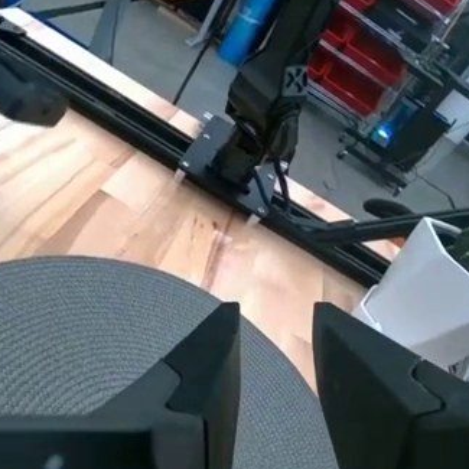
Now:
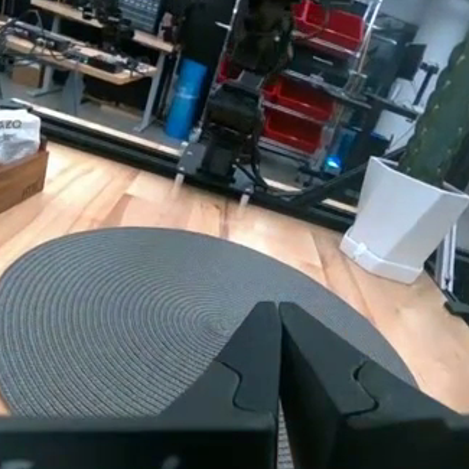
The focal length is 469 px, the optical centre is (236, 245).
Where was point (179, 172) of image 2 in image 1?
[181, 168]
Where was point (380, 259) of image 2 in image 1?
hidden
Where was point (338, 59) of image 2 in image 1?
[424, 20]
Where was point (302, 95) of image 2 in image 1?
[372, 50]
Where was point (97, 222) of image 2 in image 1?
[37, 243]
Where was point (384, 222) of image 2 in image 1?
[414, 311]
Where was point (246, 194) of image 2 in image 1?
[256, 215]
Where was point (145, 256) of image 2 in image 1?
[80, 317]
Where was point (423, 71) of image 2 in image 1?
out of view
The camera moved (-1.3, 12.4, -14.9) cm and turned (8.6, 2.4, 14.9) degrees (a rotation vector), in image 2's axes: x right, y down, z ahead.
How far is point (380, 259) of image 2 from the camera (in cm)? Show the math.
In image 1: hidden, so can't triangulate
Estimated depth ≈ 64.4 cm
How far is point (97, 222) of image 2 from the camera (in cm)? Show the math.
In image 1: (37, 243)
Lens distortion: small
Corrected for the turn = (37, 243) rotated by (-8.6, -2.4, -14.9) degrees = (25, 370)
Parallax in y = 370 − 222 = 148 px
Pixels from centre = 370 − 245 = 125 px
Depth = (focal length × move down − pixels from centre × move ahead) ÷ parallax = (469 × 12.4 − 125 × (-14.9)) ÷ 148 = (5815.6 − (-1862.5)) ÷ 148 = 7678.1 ÷ 148 = 51.9 cm
